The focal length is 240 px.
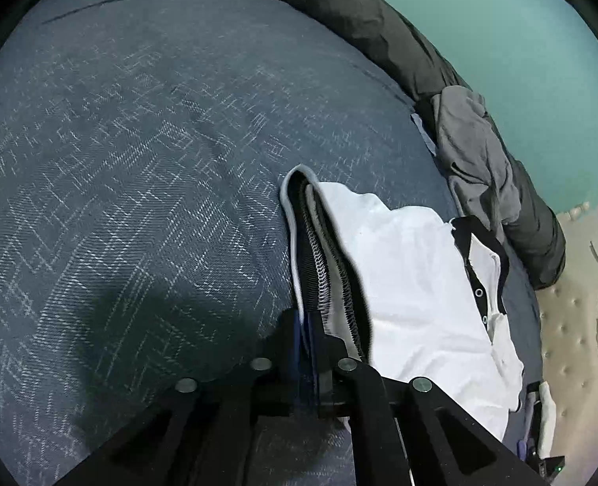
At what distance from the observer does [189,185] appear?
0.117m

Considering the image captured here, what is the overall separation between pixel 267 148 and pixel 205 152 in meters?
0.047

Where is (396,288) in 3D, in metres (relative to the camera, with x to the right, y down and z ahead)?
(0.074, 0.034, 0.173)

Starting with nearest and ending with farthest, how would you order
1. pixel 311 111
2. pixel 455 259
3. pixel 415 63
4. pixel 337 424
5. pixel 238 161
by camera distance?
pixel 337 424 → pixel 238 161 → pixel 311 111 → pixel 455 259 → pixel 415 63

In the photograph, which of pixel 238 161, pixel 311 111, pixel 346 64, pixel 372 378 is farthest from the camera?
pixel 346 64

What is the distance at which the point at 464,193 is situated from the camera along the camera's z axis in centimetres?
39.8

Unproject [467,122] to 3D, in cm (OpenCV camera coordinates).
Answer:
(39.4, -28.6, 41.7)

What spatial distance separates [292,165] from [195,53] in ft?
0.524

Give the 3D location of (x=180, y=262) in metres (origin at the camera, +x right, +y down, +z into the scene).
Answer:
(-0.054, 0.009, 0.100)

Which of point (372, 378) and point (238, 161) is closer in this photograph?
point (372, 378)

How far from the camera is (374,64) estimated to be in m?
0.499

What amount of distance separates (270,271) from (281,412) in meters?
0.072

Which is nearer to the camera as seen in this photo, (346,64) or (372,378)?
(372,378)

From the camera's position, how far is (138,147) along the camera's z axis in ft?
0.347

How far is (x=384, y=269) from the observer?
0.172 m

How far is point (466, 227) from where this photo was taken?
323mm

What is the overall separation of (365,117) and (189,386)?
1.108 feet

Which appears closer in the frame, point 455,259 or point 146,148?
point 146,148

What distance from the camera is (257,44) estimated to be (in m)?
0.236

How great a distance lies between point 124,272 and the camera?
0.083 metres

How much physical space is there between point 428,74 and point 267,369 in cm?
77.1

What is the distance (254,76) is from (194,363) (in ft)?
0.789

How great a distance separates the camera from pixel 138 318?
8.0 centimetres
